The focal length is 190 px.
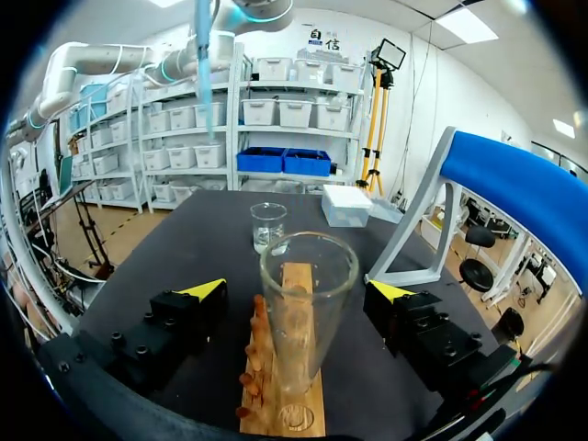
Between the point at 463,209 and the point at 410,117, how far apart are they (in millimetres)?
1517

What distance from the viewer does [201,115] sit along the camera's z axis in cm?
151.4

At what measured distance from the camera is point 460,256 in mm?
1547

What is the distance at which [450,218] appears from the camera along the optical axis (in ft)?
0.780

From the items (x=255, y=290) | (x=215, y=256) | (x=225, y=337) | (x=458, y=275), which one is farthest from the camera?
(x=458, y=275)

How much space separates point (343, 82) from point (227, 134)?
1.146 m

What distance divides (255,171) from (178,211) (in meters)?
1.287

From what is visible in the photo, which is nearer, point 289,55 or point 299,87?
point 299,87

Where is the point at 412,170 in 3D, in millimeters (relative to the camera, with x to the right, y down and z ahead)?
(1552, -606, 2266)

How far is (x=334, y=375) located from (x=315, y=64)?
1.888 m

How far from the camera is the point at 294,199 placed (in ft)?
1.984

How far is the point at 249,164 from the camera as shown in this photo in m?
1.670

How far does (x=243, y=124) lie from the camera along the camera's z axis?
1.598m

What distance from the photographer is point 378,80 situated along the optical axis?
121.2cm

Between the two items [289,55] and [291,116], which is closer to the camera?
[291,116]

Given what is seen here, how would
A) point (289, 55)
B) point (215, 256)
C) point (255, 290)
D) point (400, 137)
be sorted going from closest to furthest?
point (255, 290) < point (215, 256) < point (289, 55) < point (400, 137)

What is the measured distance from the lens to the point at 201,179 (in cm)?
198.7

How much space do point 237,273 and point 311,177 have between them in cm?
149.9

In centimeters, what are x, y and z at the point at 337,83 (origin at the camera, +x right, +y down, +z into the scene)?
(34.9, -116.3, 140.0)

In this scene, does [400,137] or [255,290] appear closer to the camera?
[255,290]

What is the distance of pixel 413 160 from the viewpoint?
2.202 metres

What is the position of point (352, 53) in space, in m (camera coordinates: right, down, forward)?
(0.634, -1.881, 1.612)

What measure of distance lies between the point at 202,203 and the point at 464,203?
3.232m
